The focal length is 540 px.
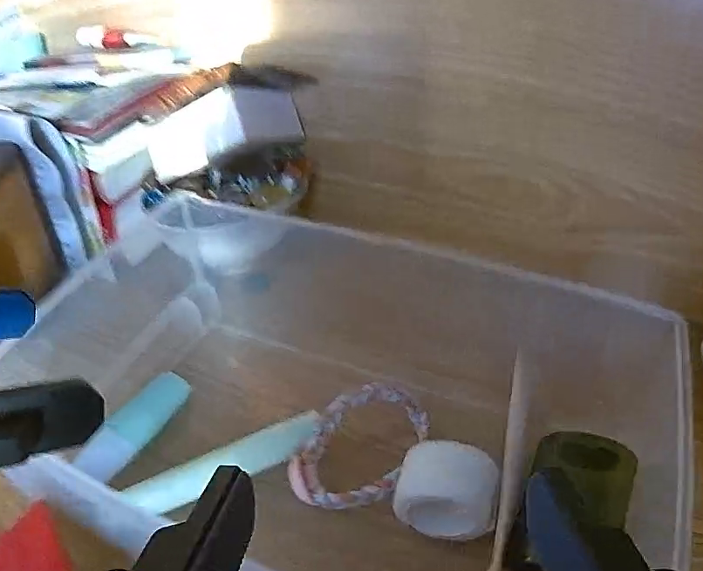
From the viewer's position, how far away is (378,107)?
0.324m

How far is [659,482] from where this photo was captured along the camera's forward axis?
0.493 ft

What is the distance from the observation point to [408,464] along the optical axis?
0.626 ft

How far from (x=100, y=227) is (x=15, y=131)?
9.0 cm

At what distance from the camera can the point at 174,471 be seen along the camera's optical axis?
0.210 metres

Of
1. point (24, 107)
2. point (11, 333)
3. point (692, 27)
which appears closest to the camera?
point (11, 333)

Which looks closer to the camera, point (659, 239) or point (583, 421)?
point (583, 421)

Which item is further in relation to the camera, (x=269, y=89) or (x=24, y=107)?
(x=269, y=89)

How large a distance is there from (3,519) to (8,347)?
93mm

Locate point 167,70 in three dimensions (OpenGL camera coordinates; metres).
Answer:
(-0.122, 0.143, -0.321)

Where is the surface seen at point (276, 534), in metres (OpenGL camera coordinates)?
(-0.032, -0.101, -0.203)

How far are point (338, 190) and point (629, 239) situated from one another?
19.2 centimetres

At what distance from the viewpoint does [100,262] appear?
0.756 ft

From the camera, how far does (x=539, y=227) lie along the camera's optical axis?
31.9 cm

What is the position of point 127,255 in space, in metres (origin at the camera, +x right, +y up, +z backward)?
(-0.109, 0.016, -0.248)

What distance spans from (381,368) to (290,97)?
7.45 inches

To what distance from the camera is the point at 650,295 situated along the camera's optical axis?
306 millimetres

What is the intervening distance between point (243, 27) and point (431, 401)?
0.267 metres

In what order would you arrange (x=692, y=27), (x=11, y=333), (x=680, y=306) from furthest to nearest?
(x=680, y=306) > (x=692, y=27) > (x=11, y=333)

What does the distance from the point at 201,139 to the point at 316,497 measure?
0.209 m

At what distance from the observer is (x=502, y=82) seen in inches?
11.09

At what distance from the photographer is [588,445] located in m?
0.185

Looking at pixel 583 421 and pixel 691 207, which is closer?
pixel 583 421
